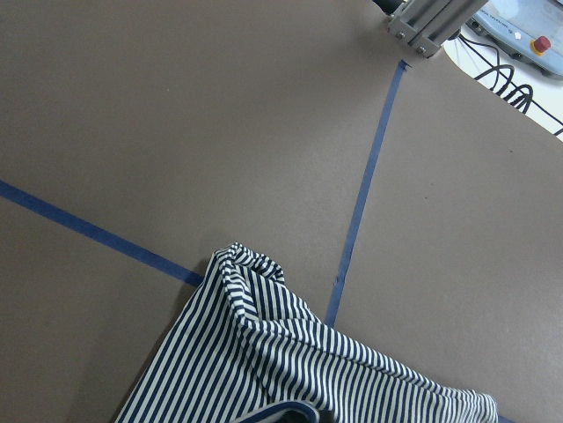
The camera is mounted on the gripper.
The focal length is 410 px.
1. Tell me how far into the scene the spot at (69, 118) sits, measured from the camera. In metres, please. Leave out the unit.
0.323
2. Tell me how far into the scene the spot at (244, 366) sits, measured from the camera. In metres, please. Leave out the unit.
0.310
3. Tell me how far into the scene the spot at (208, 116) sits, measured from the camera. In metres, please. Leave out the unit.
0.372
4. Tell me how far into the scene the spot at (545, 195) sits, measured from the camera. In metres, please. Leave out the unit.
0.531
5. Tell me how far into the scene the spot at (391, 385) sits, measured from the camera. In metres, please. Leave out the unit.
0.346
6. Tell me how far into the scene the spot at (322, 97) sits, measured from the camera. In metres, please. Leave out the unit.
0.433
